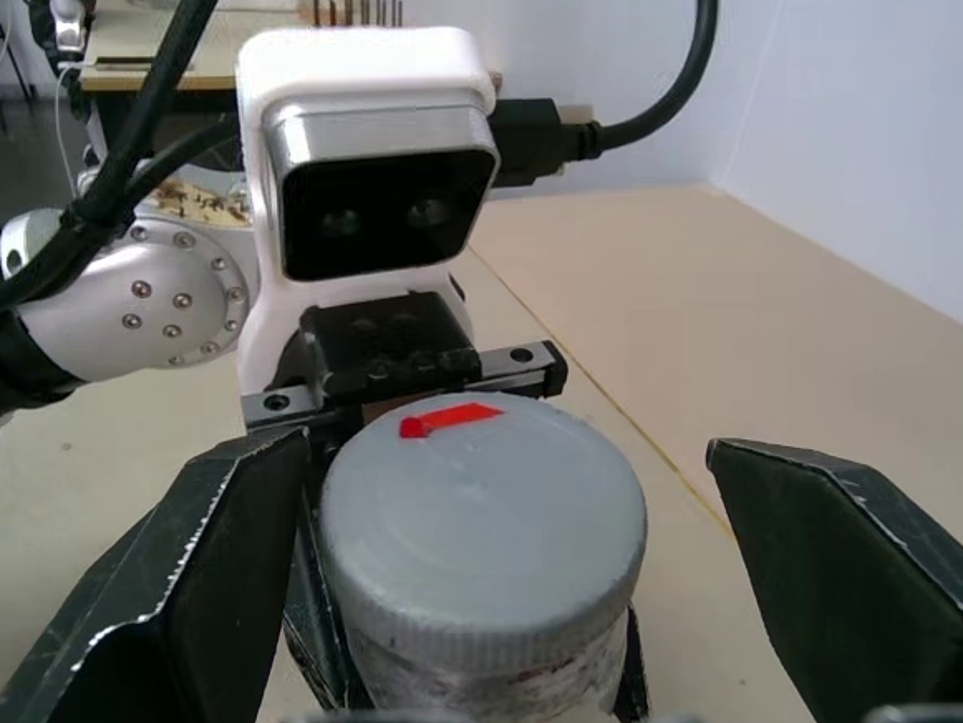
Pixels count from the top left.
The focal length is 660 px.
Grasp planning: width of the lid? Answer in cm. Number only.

4.4

